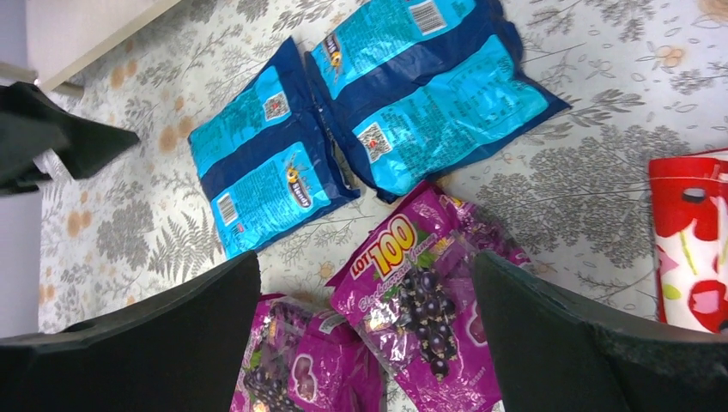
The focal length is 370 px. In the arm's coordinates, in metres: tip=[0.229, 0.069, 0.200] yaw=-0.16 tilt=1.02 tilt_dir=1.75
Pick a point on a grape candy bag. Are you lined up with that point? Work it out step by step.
Grape candy bag: at (403, 296)
Spot straight below the gripper: (465, 243)
Gap right in the image ~ -0.044 m
Gap up in the image ~ -0.042 m
Image right, in the arm's axes = (cos(yaw), sin(yaw)) = (cos(-0.16), sin(-0.16)) = (0.987, -0.159)
Image up, in the arm's axes = (-sin(yaw), cos(yaw)) = (0.159, 0.987)
Move = gap right * image right + gap up * image up = -0.044 * (0.987, -0.159) + (-0.042) * (0.159, 0.987) = (-0.050, -0.034) m
Goal = tip + move = (0.229, 0.069) + (-0.050, -0.034) = (0.179, 0.035) m
Length of the move = sqrt((-0.050)**2 + (-0.034)**2) = 0.060 m
Lined up (within 0.02 m)? 0.060 >= 0.02, so no
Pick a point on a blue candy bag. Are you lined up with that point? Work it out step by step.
Blue candy bag: at (269, 173)
Spot straight below the gripper: (465, 243)
Gap right in the image ~ -0.201 m
Gap up in the image ~ 0.070 m
Image right, in the arm's axes = (cos(yaw), sin(yaw)) = (cos(-0.16), sin(-0.16)) = (0.987, -0.159)
Image up, in the arm's axes = (-sin(yaw), cos(yaw)) = (0.159, 0.987)
Move = gap right * image right + gap up * image up = -0.201 * (0.987, -0.159) + 0.070 * (0.159, 0.987) = (-0.187, 0.101) m
Goal = tip + move = (0.229, 0.069) + (-0.187, 0.101) = (0.042, 0.170) m
Length of the move = sqrt((-0.187)**2 + 0.101**2) = 0.213 m
Lined up (within 0.02 m)? 0.213 >= 0.02, so no
